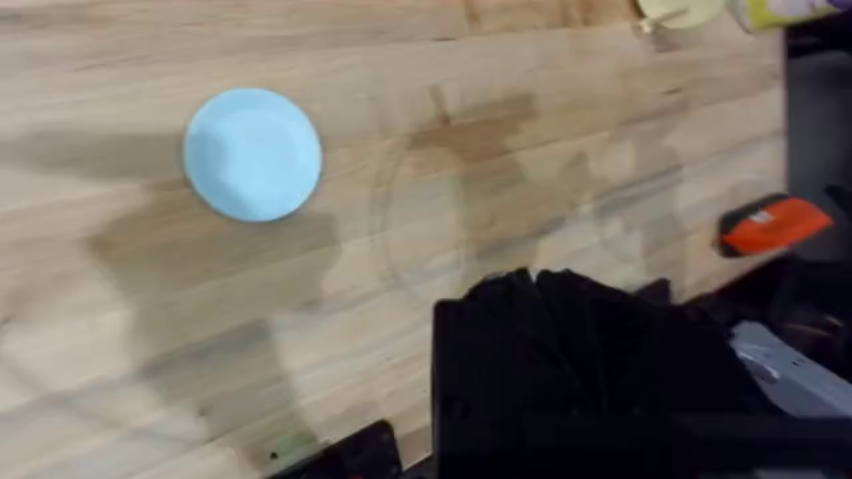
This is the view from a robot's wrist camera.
Input: How far away from the viewer does the blue plate sit (centimeters)? Digits only.
Output: 42.8
Input: Does the width of the blue plate exceed 24 centimeters?
Output: no
